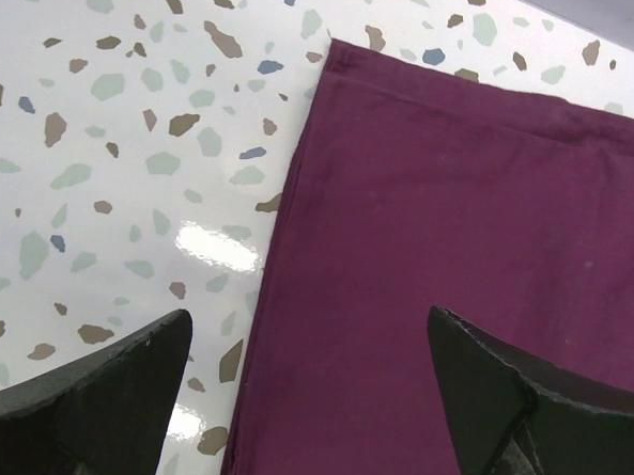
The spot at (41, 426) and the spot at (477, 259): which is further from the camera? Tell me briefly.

The spot at (477, 259), by depth.

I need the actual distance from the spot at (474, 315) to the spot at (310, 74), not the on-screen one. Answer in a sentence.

I get 18.4 cm.

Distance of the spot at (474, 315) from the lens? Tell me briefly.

Looks like 25.5 cm.

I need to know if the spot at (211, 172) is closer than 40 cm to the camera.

yep

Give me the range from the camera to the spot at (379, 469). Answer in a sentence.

The depth is 23.9 cm.

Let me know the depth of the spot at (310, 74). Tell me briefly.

26.8 cm or so.

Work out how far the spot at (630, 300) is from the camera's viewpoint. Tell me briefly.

26.0 cm or so.

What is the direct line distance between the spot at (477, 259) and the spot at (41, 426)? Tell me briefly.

Looks like 24.1 cm.

